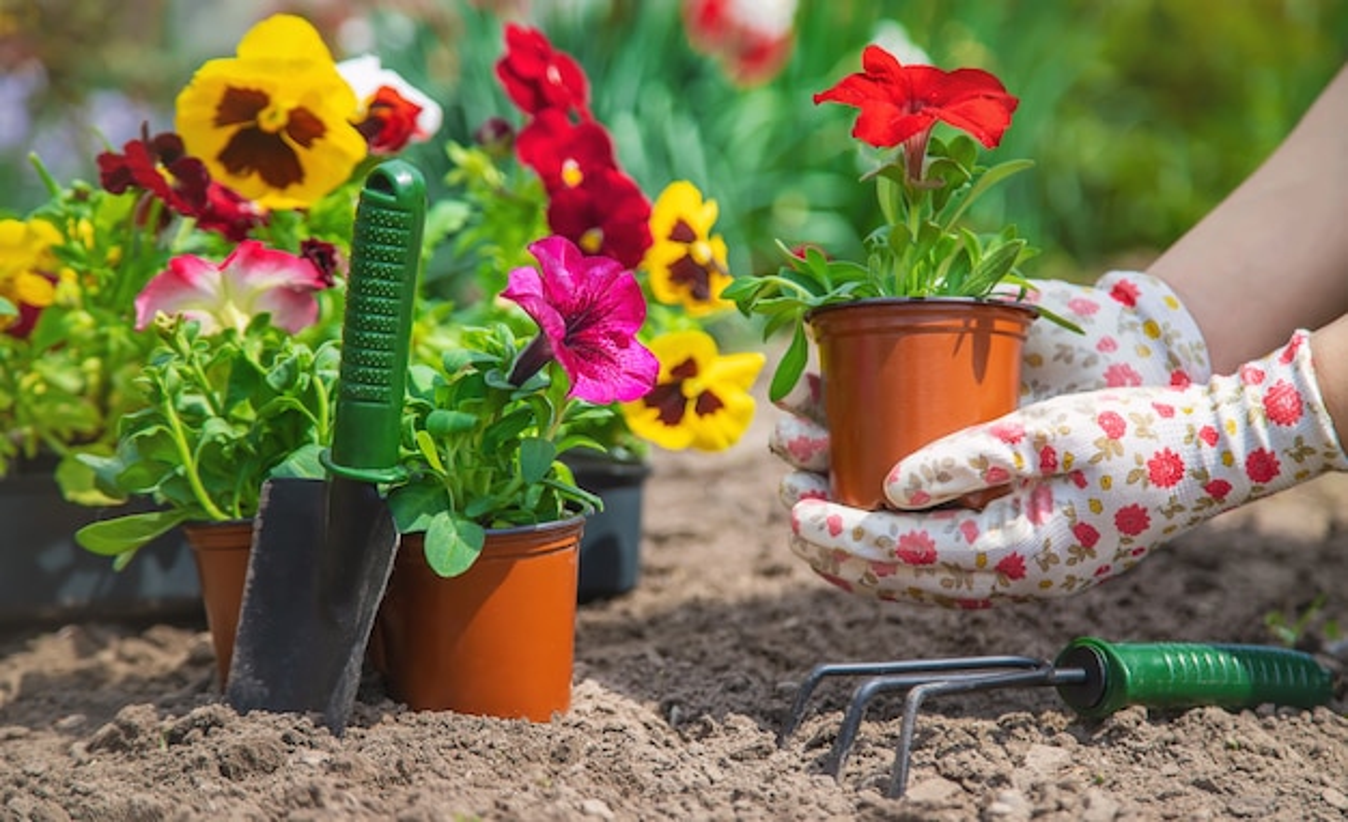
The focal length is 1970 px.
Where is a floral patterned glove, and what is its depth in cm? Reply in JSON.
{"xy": [1051, 358], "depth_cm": 91.4}
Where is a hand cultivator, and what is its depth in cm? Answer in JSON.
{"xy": [1079, 685], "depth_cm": 82.5}
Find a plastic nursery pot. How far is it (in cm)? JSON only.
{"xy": [911, 381], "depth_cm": 82.8}
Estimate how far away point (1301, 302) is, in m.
0.966
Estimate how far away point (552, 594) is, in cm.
82.8
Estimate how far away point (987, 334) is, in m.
0.829
